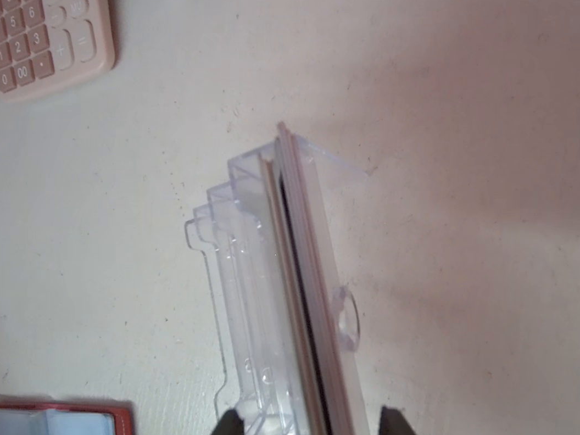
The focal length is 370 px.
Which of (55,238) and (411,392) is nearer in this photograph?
(411,392)

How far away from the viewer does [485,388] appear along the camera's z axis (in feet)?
0.540

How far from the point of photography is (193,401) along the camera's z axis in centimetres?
23.4

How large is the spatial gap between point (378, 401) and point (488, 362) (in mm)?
56

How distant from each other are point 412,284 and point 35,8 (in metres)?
0.304

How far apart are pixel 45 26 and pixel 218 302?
0.724 feet

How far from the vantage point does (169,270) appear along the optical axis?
242mm

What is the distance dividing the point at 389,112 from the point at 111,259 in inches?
8.14

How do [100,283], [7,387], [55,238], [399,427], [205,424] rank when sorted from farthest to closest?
[7,387] > [55,238] > [100,283] > [205,424] > [399,427]

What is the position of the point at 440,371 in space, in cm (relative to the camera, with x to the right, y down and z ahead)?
(7.2, 6.9, 17.3)

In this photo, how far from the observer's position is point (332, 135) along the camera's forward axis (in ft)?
0.646

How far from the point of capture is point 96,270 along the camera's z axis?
0.885 feet

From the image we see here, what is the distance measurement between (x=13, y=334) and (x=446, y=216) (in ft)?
1.120

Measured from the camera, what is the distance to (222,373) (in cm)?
22.5

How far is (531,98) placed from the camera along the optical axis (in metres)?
0.158

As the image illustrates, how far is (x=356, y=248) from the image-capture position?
7.50 inches

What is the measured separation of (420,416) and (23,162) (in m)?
0.333

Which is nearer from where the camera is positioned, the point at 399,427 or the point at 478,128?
the point at 399,427

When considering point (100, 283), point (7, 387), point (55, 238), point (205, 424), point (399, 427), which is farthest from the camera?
point (7, 387)

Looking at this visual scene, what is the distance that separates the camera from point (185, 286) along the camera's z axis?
23.7cm

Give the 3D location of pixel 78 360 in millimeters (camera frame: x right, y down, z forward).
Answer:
(-155, 99, 278)

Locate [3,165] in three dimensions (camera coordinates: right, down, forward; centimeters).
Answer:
(-23.7, -4.1, 31.7)
